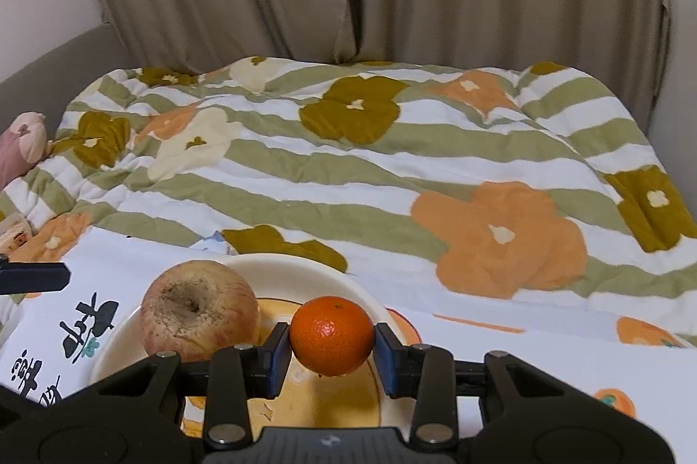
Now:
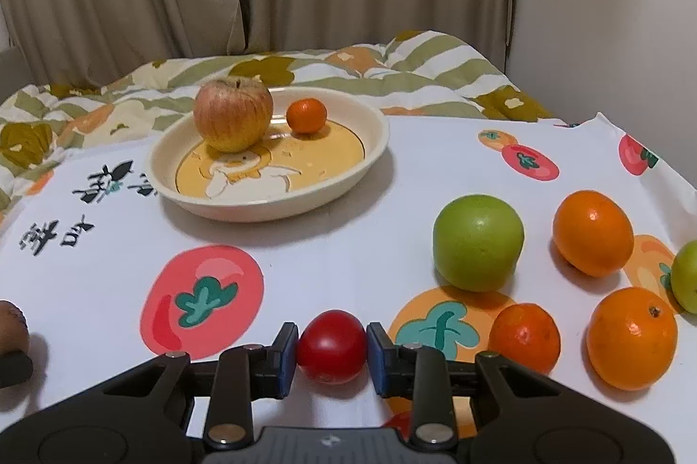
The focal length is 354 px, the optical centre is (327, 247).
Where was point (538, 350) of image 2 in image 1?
out of view
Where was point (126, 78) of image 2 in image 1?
[224, 69]
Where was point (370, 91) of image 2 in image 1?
[489, 154]
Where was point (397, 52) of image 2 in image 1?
[531, 88]
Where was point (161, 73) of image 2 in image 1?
[259, 72]
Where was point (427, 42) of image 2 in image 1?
[567, 83]
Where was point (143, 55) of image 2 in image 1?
[243, 48]
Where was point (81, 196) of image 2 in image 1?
[62, 336]
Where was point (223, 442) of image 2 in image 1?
on the gripper
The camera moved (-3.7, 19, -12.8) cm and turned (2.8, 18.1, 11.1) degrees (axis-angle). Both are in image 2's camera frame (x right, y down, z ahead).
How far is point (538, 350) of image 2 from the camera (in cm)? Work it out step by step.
In image 1: out of view, so can't triangulate
Depth by eye ≈ 13.2 cm
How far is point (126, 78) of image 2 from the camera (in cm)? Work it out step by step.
In image 1: (224, 69)
Lens distortion: too large to triangulate
Depth by eye ≈ 112.3 cm
